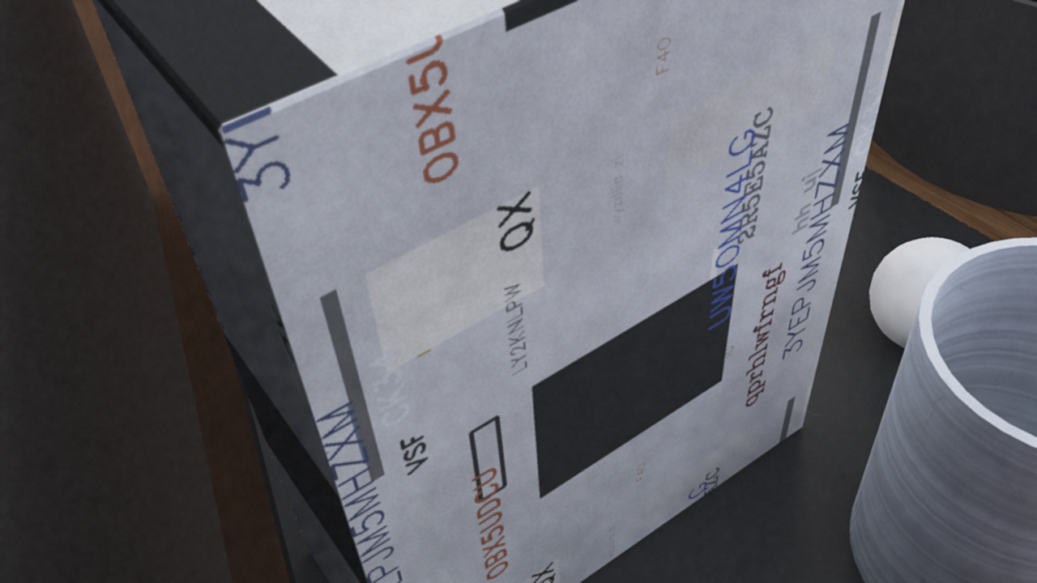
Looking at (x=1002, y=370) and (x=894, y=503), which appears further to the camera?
(x=1002, y=370)

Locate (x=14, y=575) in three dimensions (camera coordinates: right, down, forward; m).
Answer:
(-0.218, 0.123, 0.445)

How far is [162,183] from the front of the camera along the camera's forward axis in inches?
63.19

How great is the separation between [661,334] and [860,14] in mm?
91

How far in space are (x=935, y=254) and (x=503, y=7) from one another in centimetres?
24.5

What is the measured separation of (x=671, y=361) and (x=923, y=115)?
22.5cm

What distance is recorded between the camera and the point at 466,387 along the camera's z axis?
0.23 m

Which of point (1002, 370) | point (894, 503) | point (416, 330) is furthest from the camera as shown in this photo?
point (1002, 370)

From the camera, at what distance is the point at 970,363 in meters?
0.32

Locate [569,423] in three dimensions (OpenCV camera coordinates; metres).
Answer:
(0.013, 0.034, 0.266)

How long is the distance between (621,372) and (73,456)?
0.46 meters

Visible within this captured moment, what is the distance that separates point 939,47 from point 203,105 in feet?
1.12

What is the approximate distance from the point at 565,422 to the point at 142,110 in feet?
0.41

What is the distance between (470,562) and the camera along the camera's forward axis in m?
0.28

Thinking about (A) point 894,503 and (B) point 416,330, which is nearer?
(B) point 416,330

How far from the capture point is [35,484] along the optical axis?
51.6cm

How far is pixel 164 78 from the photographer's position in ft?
0.56

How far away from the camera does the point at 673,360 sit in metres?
0.28

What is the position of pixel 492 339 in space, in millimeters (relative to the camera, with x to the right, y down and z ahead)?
(-6, 11, 225)

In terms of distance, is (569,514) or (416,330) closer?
(416,330)

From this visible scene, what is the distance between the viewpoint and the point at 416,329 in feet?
0.68

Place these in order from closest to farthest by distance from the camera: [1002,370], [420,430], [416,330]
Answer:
1. [416,330]
2. [420,430]
3. [1002,370]

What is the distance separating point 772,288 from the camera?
0.952 ft
